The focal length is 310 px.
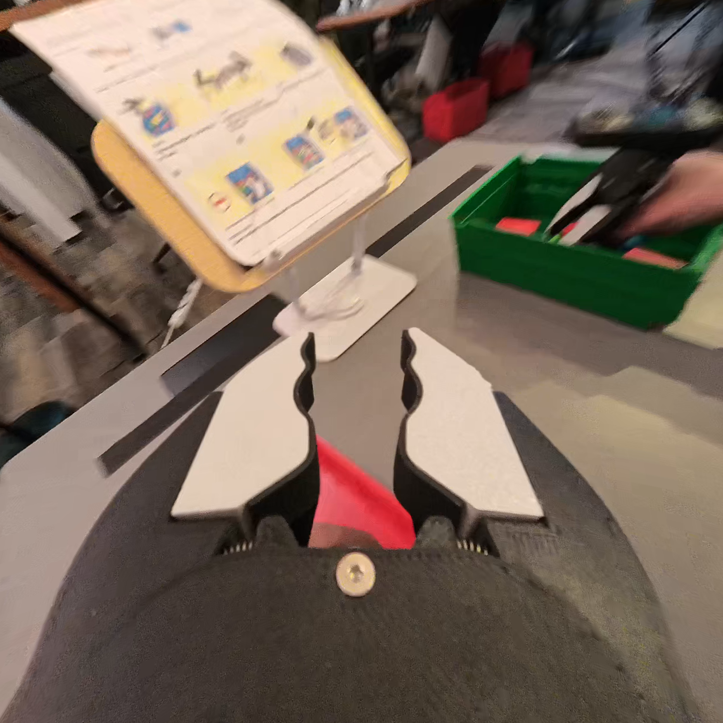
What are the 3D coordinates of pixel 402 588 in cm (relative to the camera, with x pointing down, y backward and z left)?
(3.4, -4.8, -0.6)

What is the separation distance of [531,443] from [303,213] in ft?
1.275

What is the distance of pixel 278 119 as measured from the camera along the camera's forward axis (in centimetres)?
38.7

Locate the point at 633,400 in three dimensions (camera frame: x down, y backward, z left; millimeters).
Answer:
(42, -346, -298)

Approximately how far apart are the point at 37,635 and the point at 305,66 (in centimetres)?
74.6

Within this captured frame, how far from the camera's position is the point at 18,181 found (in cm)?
255.7

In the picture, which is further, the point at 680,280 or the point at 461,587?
the point at 680,280

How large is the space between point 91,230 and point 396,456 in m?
4.311

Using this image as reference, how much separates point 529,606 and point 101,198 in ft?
8.342

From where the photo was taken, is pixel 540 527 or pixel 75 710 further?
pixel 540 527

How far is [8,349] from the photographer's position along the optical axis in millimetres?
2074

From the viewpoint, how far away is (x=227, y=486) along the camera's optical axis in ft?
0.217

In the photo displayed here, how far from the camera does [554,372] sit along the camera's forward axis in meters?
0.387

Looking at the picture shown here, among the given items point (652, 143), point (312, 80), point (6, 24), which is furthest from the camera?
point (6, 24)

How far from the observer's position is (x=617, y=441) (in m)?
0.326

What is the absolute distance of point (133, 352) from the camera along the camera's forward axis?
5.724ft

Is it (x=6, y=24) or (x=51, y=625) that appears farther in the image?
(x=6, y=24)

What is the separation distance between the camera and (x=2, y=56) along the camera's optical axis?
0.939 m

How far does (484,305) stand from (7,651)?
2.335 ft

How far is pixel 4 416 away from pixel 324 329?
2.212m

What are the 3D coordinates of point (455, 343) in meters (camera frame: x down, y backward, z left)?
(-0.026, -0.445, -0.134)

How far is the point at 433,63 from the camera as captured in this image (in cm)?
288.6

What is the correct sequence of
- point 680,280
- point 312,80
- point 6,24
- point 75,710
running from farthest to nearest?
point 6,24, point 312,80, point 680,280, point 75,710
